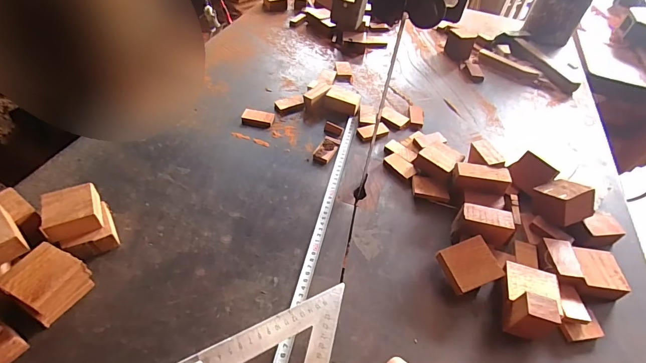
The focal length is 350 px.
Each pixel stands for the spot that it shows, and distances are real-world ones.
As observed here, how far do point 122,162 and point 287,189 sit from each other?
0.259m

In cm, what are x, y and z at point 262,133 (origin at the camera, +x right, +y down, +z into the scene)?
(-10.7, -8.4, 61.9)

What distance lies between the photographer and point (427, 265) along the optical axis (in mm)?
467

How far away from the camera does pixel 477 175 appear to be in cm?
51.6

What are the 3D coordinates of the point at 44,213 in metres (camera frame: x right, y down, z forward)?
(-0.322, 0.037, 0.407)

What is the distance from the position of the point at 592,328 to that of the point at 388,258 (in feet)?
0.814

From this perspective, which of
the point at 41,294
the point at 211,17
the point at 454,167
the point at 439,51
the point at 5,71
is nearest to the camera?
the point at 41,294

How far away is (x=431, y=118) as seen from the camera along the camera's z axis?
0.708 meters

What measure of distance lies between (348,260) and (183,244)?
215mm

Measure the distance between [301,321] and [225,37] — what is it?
71.4 centimetres

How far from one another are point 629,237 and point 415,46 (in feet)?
3.560

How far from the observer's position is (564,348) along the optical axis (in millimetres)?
410

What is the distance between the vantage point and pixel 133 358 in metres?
0.368

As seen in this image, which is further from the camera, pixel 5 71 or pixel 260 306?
pixel 5 71

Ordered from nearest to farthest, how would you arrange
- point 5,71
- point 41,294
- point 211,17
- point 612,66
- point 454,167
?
point 41,294 → point 454,167 → point 5,71 → point 612,66 → point 211,17

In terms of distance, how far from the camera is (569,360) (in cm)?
40.1

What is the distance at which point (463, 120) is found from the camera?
0.696 metres

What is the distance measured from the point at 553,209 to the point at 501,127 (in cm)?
24.5

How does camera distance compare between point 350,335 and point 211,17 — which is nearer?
point 350,335

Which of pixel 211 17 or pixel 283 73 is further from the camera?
pixel 211 17

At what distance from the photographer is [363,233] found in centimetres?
49.6

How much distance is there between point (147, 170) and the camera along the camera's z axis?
0.538m

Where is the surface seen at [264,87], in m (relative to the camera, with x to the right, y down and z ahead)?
(-0.118, -0.188, 0.709)
